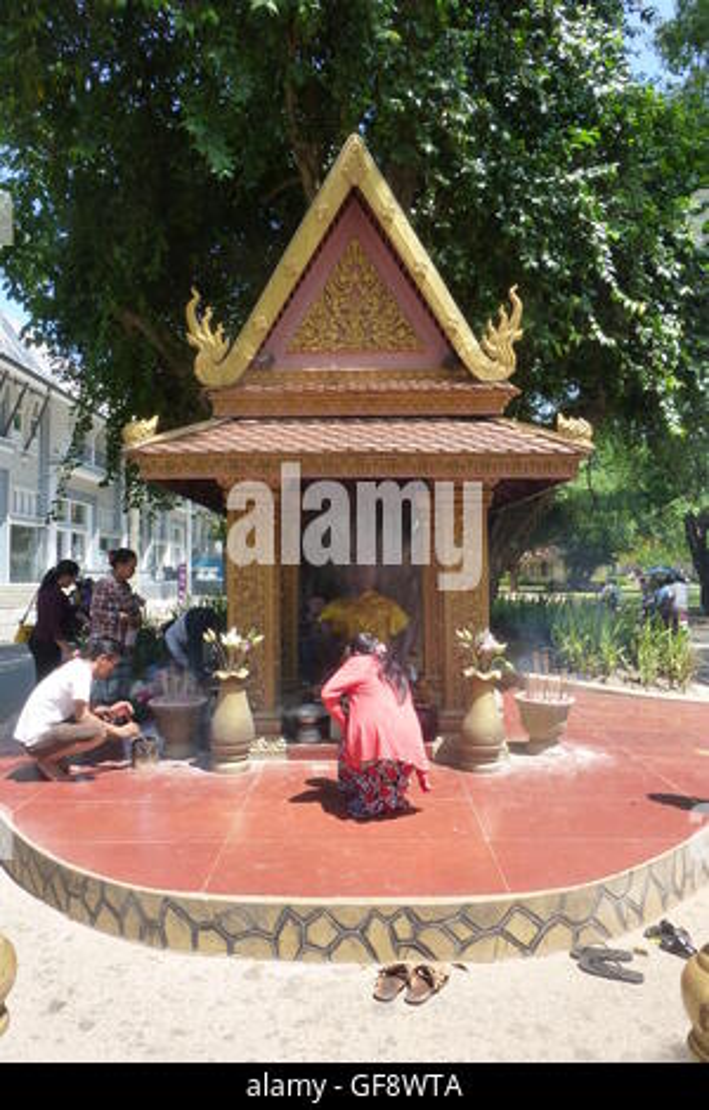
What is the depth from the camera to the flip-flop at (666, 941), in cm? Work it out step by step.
Edge pixels: (648, 926), (696, 952)
Physical size across the view ≈ 28.8 cm
Apparent size = √((696 - 648)² + (952 - 926)²) = 55 px
Focal length ≈ 760 px
Distance from the camera = focal length · physical size / apparent size = 760 · 28.8 / 55 = 398.0 cm
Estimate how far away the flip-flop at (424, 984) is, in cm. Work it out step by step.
Edge pixels: (406, 981), (448, 981)
Physical size across the view ≈ 19.8 cm
Apparent size = 448 - 406 = 42 px
Distance from the camera = focal length · physical size / apparent size = 760 · 19.8 / 42 = 358.3 cm
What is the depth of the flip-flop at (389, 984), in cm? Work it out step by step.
Edge pixels: (391, 964), (391, 1001)
Physical size across the view ≈ 18.0 cm
Apparent size = 1001 - 964 = 37 px
Distance from the camera = focal length · physical size / apparent size = 760 · 18.0 / 37 = 369.7 cm
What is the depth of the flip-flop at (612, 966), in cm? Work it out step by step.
Edge pixels: (574, 960), (642, 972)
Physical size across the view ≈ 34.8 cm
Apparent size = √((642 - 574)² + (972 - 960)²) = 69 px
Distance from the camera = focal length · physical size / apparent size = 760 · 34.8 / 69 = 383.3 cm
